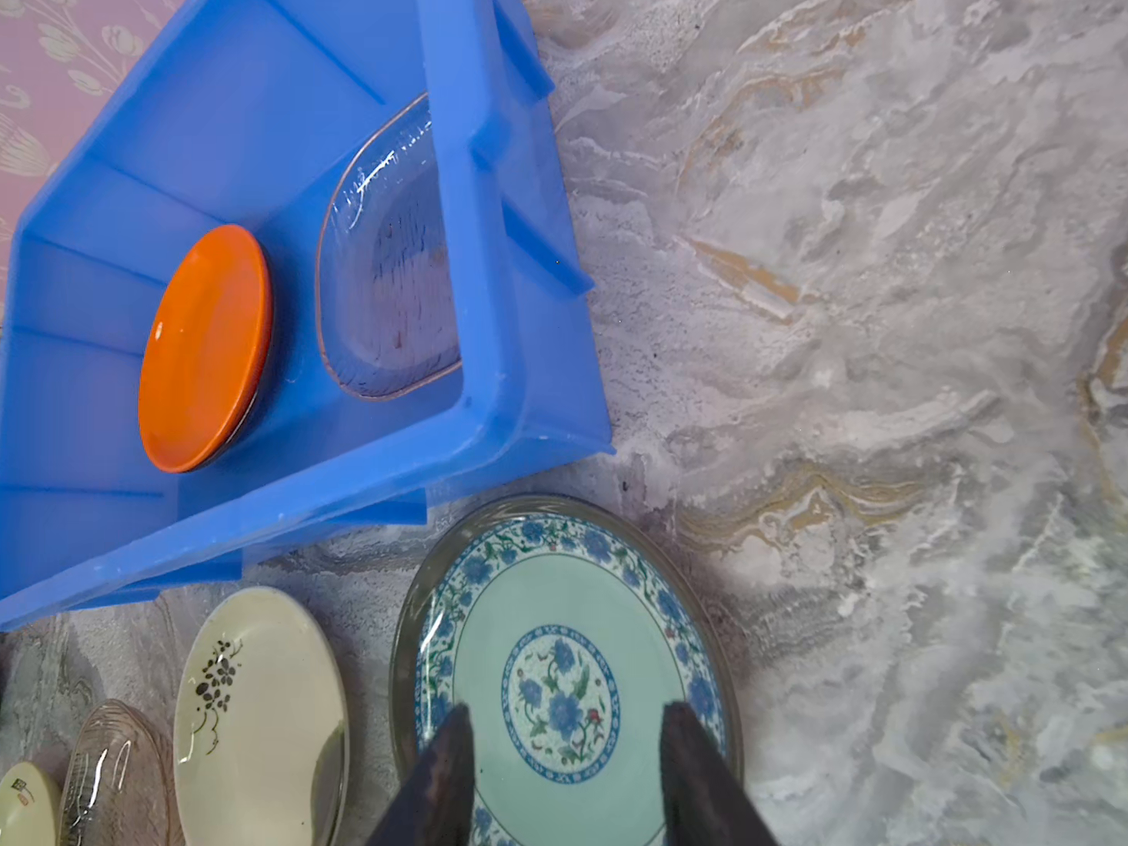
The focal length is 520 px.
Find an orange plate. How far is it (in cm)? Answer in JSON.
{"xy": [209, 332], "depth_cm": 35.0}
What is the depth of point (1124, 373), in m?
0.140
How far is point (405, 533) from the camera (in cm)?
26.4
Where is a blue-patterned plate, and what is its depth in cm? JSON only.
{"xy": [553, 630], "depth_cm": 21.2}
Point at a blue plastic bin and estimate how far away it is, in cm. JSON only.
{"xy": [271, 78], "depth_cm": 27.0}
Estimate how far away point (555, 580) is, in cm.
21.4
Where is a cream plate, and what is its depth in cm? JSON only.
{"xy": [261, 701], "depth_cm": 29.6}
